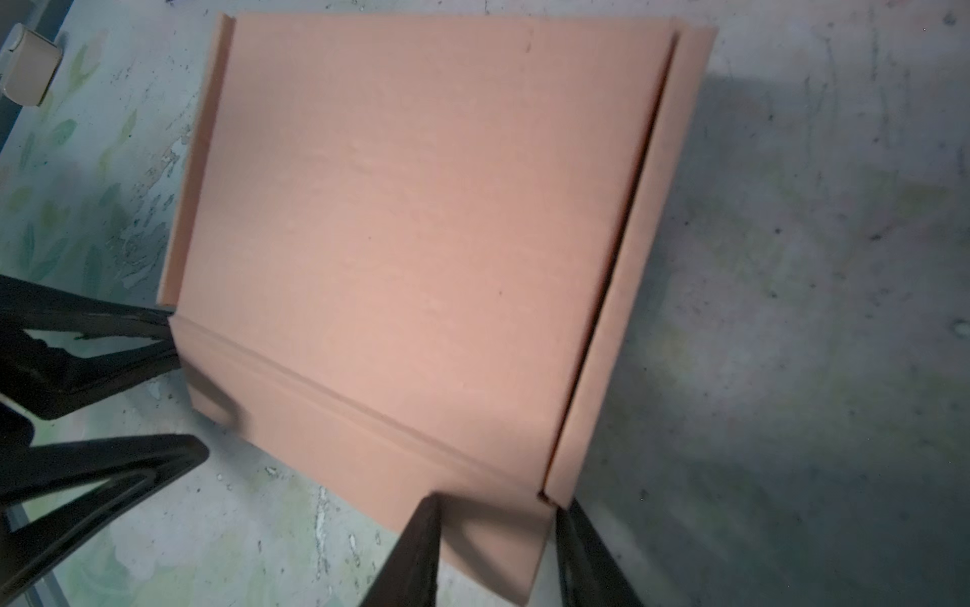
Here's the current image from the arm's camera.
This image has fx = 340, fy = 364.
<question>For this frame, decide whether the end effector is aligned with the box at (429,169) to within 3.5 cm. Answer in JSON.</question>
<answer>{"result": false}</answer>
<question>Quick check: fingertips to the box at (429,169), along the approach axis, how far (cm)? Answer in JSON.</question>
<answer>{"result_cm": 3.5}</answer>
